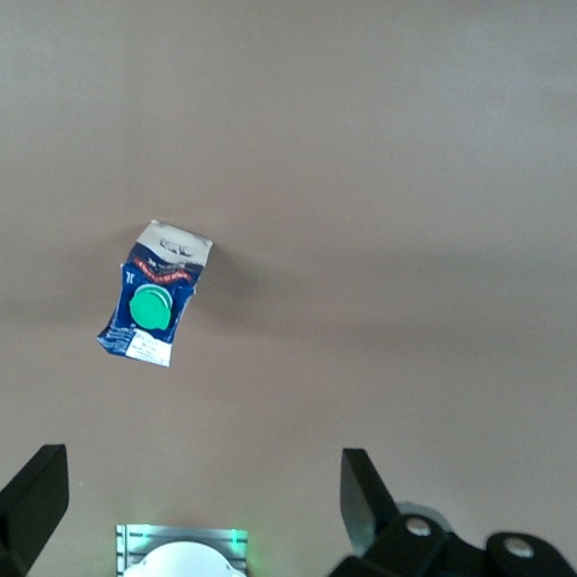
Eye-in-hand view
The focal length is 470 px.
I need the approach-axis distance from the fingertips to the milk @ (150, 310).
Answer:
about 21.1 centimetres
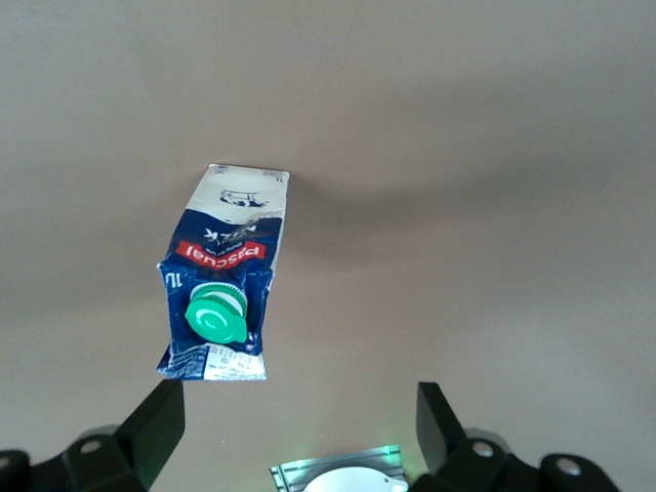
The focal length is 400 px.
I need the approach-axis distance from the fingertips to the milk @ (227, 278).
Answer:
about 6.4 centimetres
